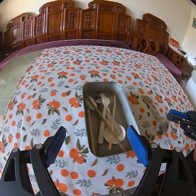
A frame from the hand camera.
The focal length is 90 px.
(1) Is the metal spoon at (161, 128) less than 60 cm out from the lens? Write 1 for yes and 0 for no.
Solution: 1
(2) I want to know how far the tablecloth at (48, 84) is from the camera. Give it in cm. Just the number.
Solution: 33.3
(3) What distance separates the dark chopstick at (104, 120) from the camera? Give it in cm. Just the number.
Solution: 24.6
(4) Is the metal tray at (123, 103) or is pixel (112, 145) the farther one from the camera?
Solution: metal tray at (123, 103)
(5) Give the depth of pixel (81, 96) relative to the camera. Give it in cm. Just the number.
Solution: 31.2
